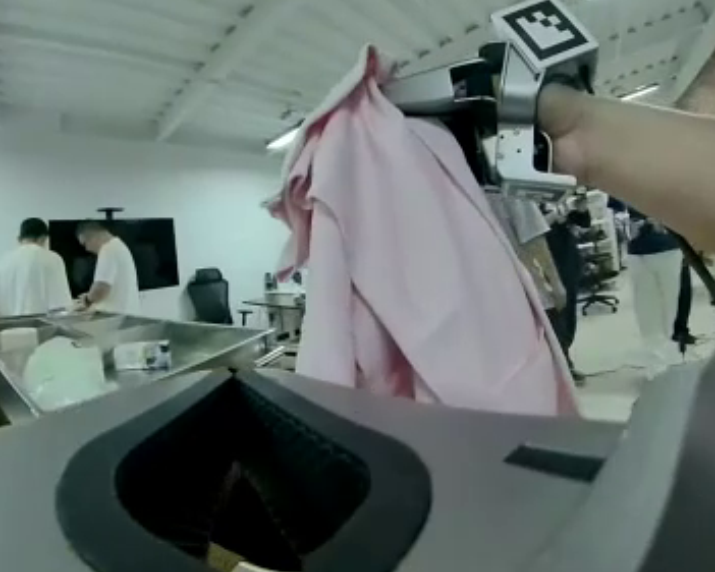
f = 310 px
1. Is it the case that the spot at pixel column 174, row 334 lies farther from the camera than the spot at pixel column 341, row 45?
Nope
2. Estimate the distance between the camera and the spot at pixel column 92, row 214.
2.20 m
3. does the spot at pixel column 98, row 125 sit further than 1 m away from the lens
Yep
